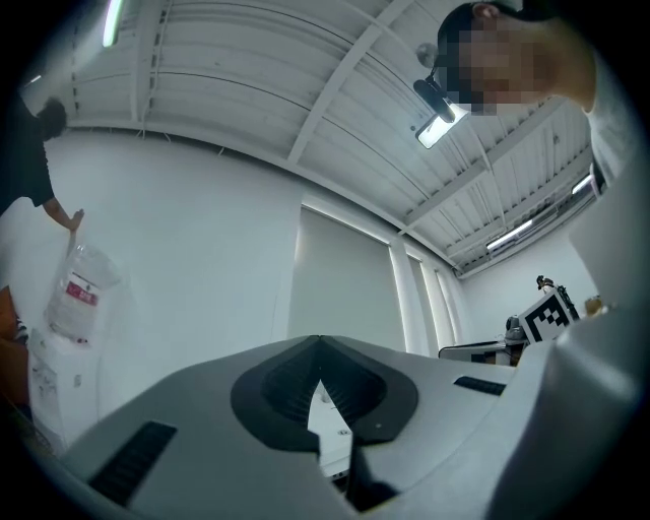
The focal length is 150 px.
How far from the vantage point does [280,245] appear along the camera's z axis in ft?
3.652

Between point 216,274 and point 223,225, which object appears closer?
point 216,274

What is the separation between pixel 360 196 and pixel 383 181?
373 mm

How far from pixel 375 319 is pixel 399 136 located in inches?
74.91

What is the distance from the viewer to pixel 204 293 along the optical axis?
71.3cm

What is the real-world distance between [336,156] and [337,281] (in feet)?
4.297

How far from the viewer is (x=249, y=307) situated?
0.813 meters

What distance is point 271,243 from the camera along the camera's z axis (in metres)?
1.082

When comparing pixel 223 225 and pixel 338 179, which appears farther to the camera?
pixel 338 179

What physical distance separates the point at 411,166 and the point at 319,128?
111.8cm

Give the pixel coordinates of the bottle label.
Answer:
[81,294]

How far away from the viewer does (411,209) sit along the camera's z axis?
6.739 ft

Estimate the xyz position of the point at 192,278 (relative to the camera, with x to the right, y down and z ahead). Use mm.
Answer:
(-734, 107, 705)

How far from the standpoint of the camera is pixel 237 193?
111.4cm

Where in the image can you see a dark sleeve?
(30, 152)

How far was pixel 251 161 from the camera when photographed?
1367mm

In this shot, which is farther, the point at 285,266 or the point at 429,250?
the point at 429,250

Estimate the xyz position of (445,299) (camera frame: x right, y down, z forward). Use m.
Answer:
(2.479, 0.799, 2.573)

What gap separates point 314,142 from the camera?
1.317 metres
